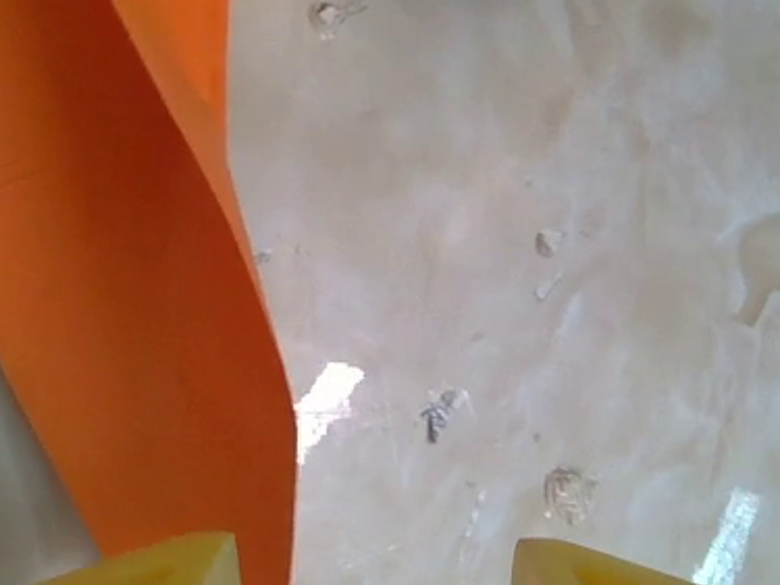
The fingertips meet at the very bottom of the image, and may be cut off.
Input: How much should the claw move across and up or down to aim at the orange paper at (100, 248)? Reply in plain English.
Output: Move 1.6 inches left and 0.9 inches up.
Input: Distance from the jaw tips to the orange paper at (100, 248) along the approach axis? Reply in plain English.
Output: Roughly 1.6 inches ahead of the tips.
